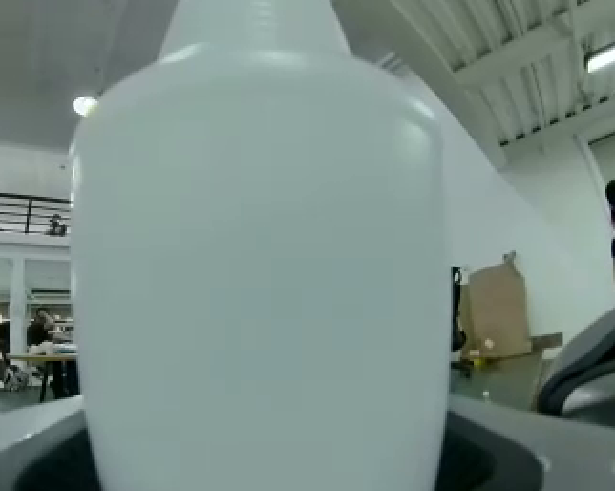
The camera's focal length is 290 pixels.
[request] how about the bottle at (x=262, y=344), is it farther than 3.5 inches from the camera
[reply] Nope
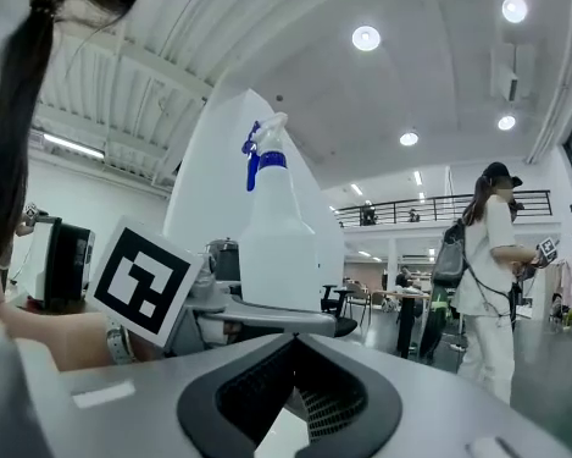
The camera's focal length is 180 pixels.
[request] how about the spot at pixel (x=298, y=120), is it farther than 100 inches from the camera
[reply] Yep
